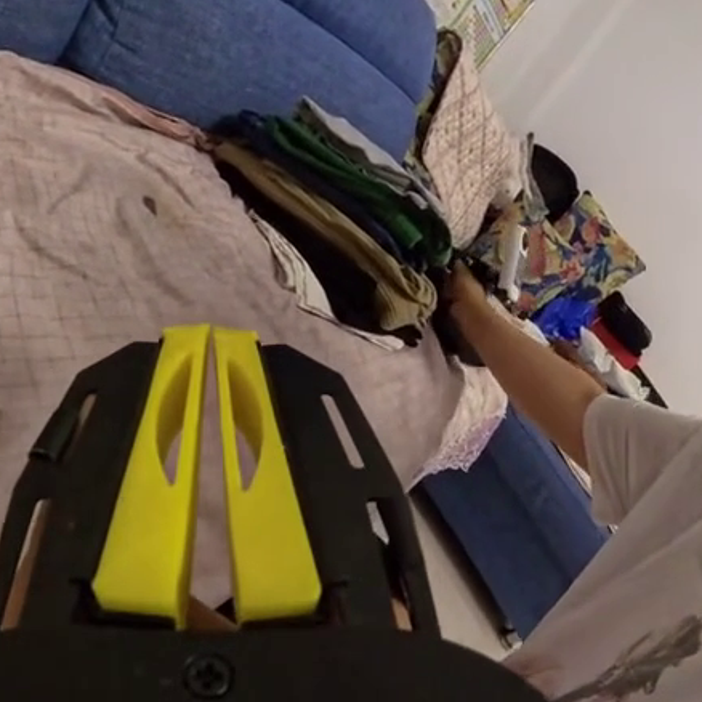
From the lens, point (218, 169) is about 206 centimeters away.
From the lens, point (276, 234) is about 196 centimeters away.
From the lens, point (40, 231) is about 95 centimeters away.
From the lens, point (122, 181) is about 138 centimeters away.
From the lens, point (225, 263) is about 156 centimeters away.
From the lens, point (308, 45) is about 222 centimeters away.
